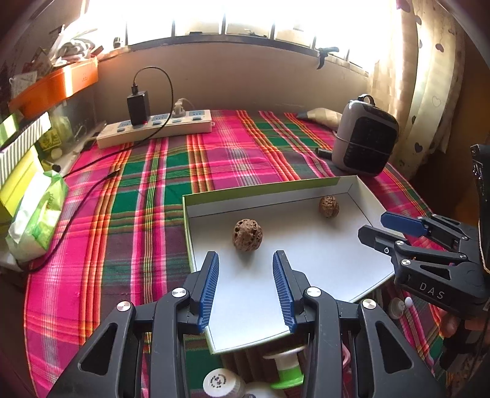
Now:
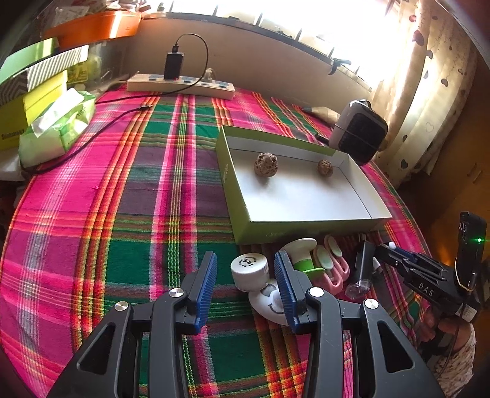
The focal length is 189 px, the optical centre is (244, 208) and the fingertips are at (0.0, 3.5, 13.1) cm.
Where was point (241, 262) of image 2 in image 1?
[213, 380]
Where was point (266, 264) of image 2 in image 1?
[236, 384]
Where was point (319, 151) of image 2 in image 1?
[319, 184]
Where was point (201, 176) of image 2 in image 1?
[172, 269]
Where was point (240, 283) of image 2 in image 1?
out of view
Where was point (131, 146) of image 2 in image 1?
[101, 236]
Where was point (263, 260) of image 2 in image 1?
[232, 382]
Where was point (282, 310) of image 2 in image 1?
out of view
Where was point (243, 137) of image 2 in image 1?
[215, 200]
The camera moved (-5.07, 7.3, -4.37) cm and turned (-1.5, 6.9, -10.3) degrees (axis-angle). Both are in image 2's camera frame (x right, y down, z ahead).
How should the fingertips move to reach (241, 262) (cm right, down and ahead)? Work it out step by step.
In image 1: (213, 380)
Lens distortion: too large to triangulate
Estimated depth ≈ 13.0 cm
Right of the camera = (x − centre x) × depth ÷ focal length = (241 − 244) × 13.0 ÷ 189 = -0.2 cm
Down from the camera = (y − centre y) × depth ÷ focal length = (262 − 208) × 13.0 ÷ 189 = 3.7 cm
From the fingertips = (right, down, depth) − fingertips = (-0.2, 3.7, 13.0) − (0.0, 3.5, 13.1) = (-0.2, 0.2, -0.1) cm
Between the fingers? yes
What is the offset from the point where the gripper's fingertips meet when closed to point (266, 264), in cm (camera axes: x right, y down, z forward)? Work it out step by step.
In image 1: (236, 384)
Lens distortion: too large to triangulate
Estimated depth ≈ 12.7 cm
Right of the camera = (x − centre x) × depth ÷ focal length = (266 − 244) × 12.7 ÷ 189 = 1.5 cm
Down from the camera = (y − centre y) × depth ÷ focal length = (264 − 208) × 12.7 ÷ 189 = 3.8 cm
From the fingertips = (right, down, depth) − fingertips = (1.5, 3.8, 12.7) − (0.0, 3.5, 13.1) = (1.5, 0.3, -0.4) cm
Between the fingers? yes
